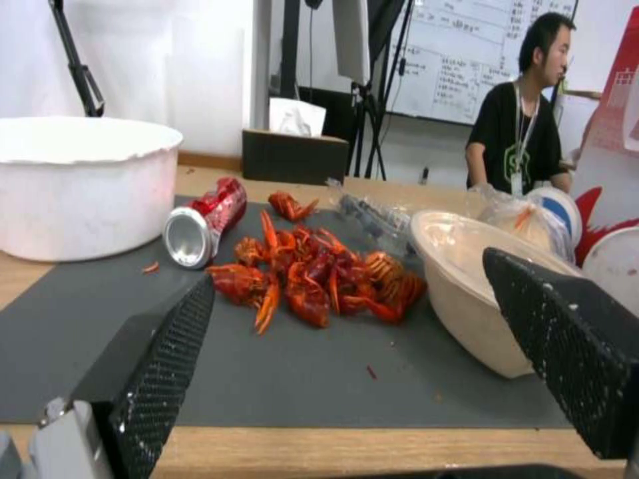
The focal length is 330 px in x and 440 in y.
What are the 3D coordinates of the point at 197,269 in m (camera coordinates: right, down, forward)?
(-0.140, 0.023, 0.372)

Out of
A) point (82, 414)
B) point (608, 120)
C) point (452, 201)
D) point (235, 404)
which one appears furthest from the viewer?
point (452, 201)

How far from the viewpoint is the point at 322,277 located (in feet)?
1.15

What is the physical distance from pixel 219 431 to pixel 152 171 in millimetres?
258

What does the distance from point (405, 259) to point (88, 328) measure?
36.5 cm

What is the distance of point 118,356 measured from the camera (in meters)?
0.08

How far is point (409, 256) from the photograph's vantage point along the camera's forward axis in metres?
0.46

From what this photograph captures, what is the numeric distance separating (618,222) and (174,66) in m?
0.81

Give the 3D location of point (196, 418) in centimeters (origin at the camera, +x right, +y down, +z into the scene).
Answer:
(-8.3, 8.9, 21.8)

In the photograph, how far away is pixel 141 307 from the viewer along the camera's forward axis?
0.31 meters

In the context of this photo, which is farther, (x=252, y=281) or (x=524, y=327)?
(x=252, y=281)

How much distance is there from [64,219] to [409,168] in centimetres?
280.3

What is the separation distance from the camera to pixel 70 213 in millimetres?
327

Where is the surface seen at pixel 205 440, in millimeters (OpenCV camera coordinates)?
(-73, 95, 207)

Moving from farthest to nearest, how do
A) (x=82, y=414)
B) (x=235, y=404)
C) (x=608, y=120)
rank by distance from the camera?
(x=608, y=120) → (x=235, y=404) → (x=82, y=414)

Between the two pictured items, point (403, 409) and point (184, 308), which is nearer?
point (184, 308)

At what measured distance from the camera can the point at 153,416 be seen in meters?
0.08

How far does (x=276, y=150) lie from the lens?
691 mm

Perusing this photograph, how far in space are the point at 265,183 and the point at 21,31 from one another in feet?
1.82

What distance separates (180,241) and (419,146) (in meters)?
2.74

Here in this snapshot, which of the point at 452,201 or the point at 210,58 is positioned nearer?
the point at 210,58

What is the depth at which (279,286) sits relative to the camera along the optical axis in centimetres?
35.0

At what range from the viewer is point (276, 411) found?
9.08 inches
